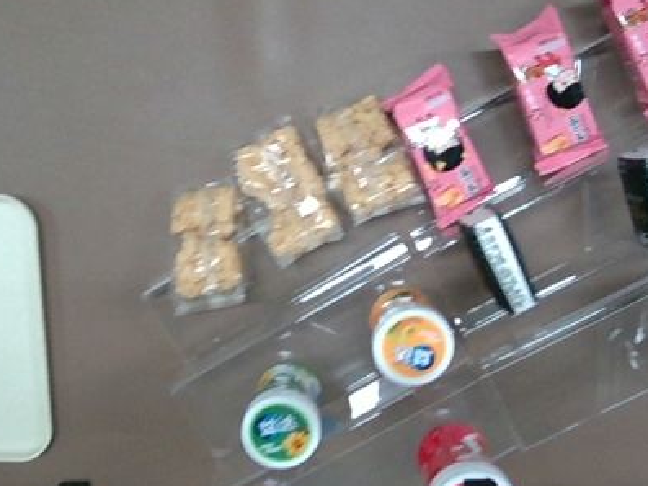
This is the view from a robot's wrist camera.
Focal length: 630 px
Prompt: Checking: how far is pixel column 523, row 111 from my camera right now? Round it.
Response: Roughly 0.57 metres.

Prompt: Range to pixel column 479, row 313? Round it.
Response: Roughly 0.59 metres.

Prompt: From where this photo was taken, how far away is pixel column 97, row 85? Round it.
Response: That's 0.59 metres.

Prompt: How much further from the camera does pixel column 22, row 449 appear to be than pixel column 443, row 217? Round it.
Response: Roughly 0.10 metres farther from the camera.

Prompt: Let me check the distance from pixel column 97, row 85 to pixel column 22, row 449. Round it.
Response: About 0.37 metres.

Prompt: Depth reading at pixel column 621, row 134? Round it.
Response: Pixel column 621, row 134 sits about 0.57 metres away.

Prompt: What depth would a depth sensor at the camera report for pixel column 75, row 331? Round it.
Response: Roughly 0.61 metres from the viewpoint.

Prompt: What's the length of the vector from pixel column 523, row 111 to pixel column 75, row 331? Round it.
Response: Around 0.47 metres, point to point.

